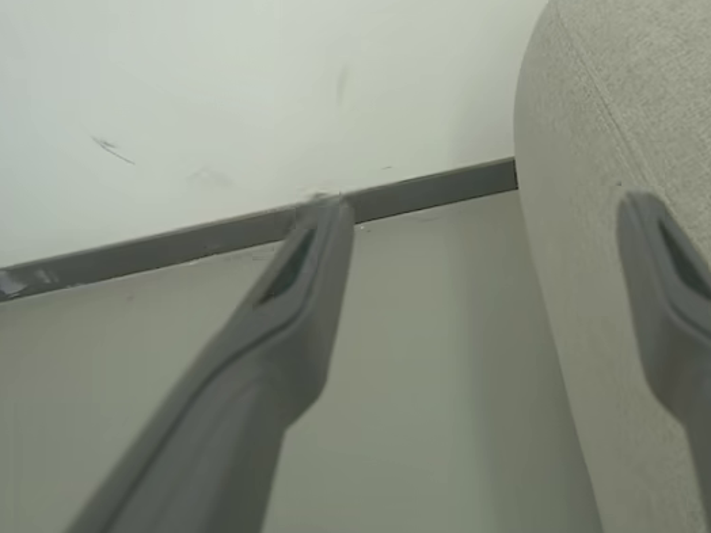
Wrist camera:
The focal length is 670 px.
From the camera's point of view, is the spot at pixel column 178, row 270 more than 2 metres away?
no
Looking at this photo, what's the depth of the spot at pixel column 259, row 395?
0.080 metres
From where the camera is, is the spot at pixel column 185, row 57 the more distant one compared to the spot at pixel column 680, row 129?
yes
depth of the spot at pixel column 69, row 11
0.689 metres
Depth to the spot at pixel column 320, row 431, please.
0.645 metres
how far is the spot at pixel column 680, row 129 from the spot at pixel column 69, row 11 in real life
0.626 metres
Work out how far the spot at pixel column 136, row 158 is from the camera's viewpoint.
0.798 metres
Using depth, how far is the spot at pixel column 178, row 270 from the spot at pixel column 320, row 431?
0.339 metres
